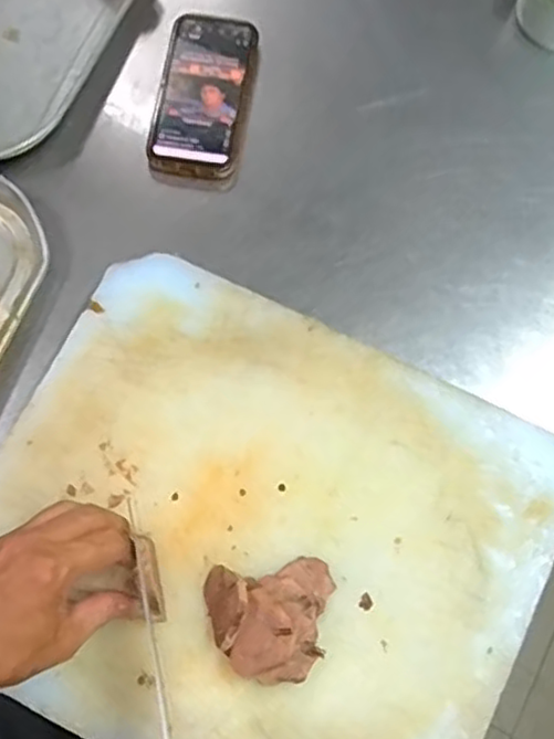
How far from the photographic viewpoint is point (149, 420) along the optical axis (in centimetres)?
54.3

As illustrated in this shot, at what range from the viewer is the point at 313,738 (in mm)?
469

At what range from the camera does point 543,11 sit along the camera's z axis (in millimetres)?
742

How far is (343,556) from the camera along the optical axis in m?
0.516

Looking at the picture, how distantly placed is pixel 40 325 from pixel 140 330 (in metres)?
0.114

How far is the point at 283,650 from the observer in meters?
0.461

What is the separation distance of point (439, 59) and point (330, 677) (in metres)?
0.595

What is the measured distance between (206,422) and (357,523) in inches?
5.29

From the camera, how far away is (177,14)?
0.750m

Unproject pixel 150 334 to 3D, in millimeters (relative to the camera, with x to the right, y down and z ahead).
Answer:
(-97, -26, 568)

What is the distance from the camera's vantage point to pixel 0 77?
0.707 m

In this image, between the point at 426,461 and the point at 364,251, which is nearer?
the point at 426,461

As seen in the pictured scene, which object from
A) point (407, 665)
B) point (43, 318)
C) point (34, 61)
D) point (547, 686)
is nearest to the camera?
point (407, 665)

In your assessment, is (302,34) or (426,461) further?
(302,34)

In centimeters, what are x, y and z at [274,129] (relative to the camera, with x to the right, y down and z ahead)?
(-0.3, -21.8, 71.2)

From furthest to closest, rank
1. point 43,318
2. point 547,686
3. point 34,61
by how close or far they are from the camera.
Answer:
point 547,686 → point 34,61 → point 43,318

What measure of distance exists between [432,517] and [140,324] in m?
0.264

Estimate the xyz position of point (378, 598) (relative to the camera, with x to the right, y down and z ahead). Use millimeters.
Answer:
(72, 162, 505)

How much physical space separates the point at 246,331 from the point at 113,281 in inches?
4.38

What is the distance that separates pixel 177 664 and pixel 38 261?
35.7 centimetres

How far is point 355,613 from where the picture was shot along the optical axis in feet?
1.640

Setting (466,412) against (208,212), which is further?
(208,212)

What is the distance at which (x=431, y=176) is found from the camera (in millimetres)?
709
